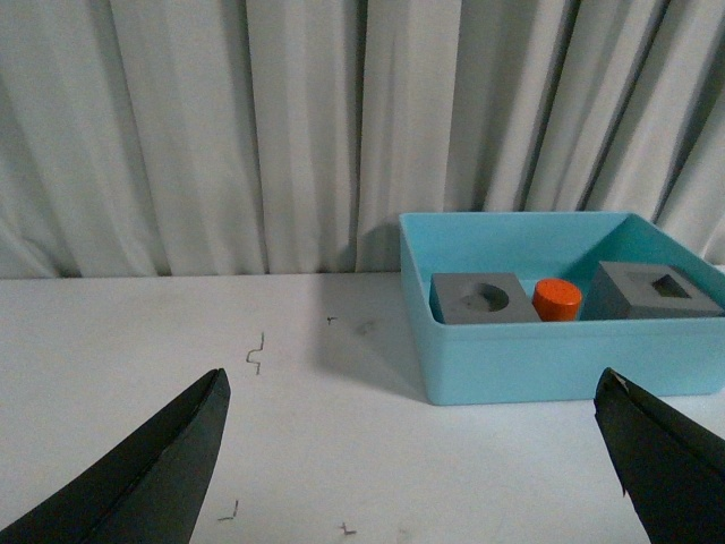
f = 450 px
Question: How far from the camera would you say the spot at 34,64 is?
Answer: 17.9 inches.

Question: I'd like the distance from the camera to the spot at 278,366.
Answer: 18.8 inches.

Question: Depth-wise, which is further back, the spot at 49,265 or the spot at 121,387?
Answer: The spot at 49,265.

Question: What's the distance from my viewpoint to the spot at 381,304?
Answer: 22.7 inches.

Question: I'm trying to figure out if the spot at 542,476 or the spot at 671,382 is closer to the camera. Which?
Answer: The spot at 542,476.

